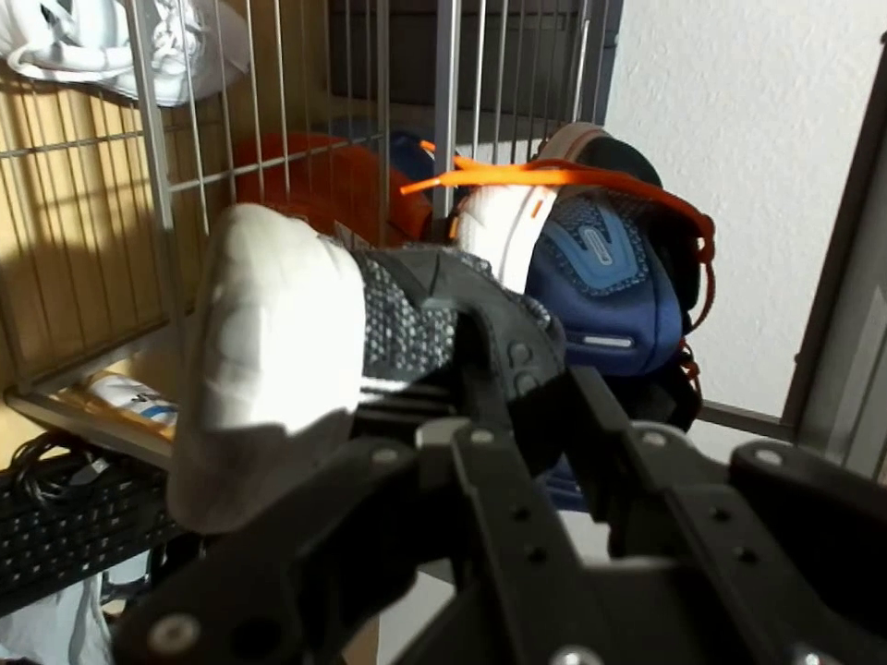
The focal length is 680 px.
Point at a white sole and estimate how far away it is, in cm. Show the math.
Location: (273, 380)
Edges: (189, 362), (359, 389)
Apparent span = √((359 - 189)² + (389 - 362)²) = 172 px
Real span ≈ 4.0 cm
Depth = focal length × real span / apparent span = 680 × 4.0 / 172 = 15.8 cm
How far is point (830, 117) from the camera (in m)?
0.788
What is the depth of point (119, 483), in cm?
70.4
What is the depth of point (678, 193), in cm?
89.6
